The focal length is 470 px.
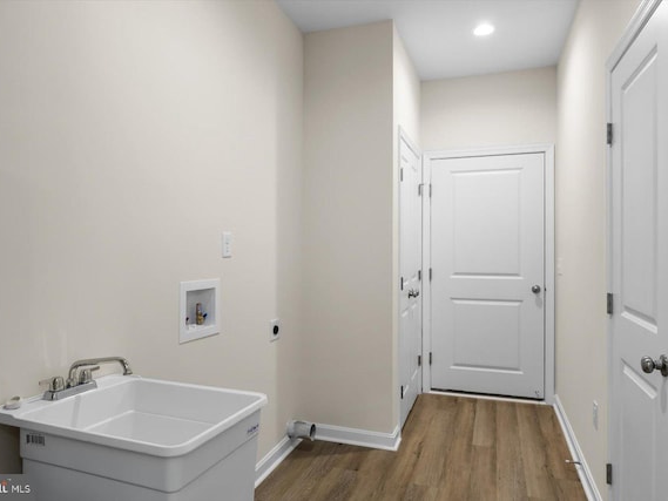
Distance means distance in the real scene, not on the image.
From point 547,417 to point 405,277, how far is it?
60.2 inches

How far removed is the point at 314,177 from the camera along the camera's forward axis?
316cm

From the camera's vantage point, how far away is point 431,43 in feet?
11.1

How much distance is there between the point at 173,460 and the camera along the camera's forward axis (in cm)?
107

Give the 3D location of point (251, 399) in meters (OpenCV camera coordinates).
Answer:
(-0.25, 0.46, 1.44)

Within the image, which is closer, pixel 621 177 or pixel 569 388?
pixel 621 177

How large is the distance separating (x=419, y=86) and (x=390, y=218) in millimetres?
1736

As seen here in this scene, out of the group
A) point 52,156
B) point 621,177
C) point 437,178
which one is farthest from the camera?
point 437,178

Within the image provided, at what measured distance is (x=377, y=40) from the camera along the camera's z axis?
3.03 metres

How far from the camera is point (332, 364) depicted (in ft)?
10.2

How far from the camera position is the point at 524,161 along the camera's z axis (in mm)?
3893

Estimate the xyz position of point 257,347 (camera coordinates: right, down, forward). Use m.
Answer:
(-0.42, 0.53, 2.55)

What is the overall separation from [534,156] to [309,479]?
300cm

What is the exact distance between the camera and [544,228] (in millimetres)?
3851

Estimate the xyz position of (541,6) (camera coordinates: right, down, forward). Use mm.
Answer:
(1268, -1491, 2871)

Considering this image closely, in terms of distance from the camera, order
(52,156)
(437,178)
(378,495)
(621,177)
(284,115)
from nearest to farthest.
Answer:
(52,156) < (621,177) < (378,495) < (284,115) < (437,178)

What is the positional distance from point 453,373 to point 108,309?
3.21m

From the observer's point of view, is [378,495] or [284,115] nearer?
[378,495]

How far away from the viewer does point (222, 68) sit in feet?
7.39

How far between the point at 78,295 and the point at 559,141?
3.49 m

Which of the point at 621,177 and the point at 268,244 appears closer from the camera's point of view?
the point at 621,177

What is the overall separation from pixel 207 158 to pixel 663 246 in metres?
1.77

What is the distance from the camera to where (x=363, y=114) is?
3039 mm
